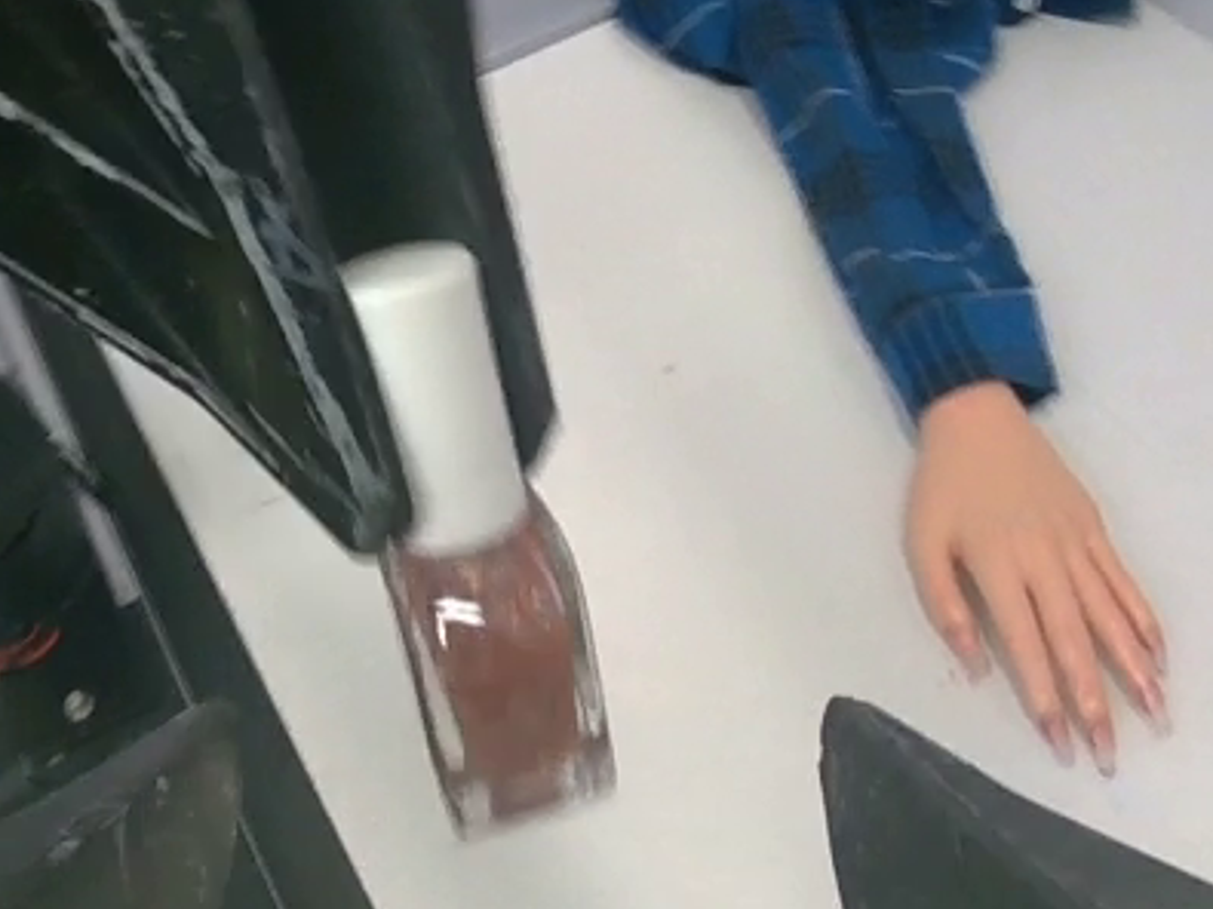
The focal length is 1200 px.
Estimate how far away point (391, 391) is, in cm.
12.2
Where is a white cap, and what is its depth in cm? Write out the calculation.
Position in the image: (419, 293)
Endpoints: (403, 248), (477, 549)
Size in the image = sqrt((477 - 403)^2 + (549 - 248)^2) = 310 px
Physical size ≈ 3.2 cm
Depth = focal length * physical size / size in the image = 1200 * 3.2 / 310 = 12.4 cm
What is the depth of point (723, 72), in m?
0.781
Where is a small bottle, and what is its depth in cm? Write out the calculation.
Position in the image: (486, 594)
Endpoints: (396, 247), (541, 809)
Size in the image = sqrt((541 - 396)^2 + (809 - 247)^2) = 580 px
Physical size ≈ 6.4 cm
Depth = focal length * physical size / size in the image = 1200 * 6.4 / 580 = 13.2 cm
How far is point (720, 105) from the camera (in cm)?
77.2
